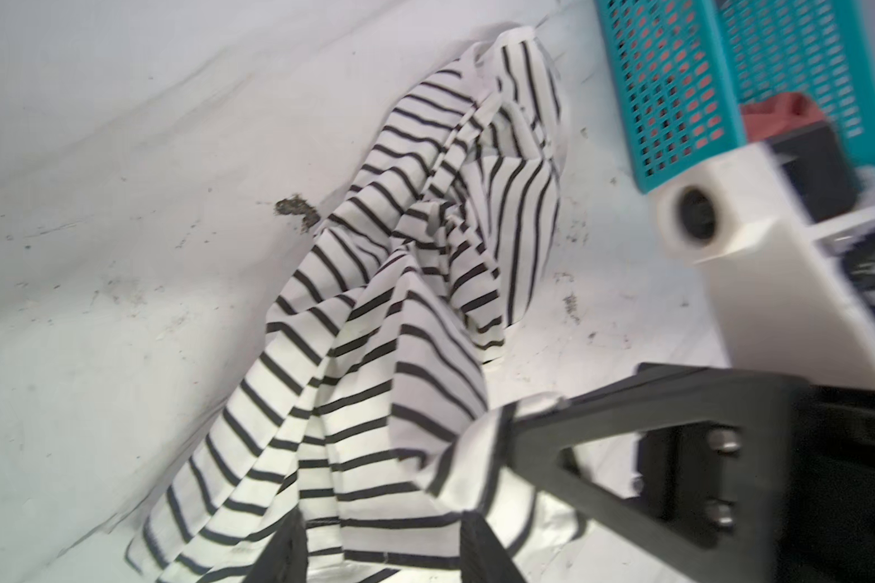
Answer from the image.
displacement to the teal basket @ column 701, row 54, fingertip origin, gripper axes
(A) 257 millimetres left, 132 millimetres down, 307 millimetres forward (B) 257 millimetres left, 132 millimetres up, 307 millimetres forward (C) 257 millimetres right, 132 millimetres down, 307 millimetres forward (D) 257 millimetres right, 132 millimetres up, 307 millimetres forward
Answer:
(D)
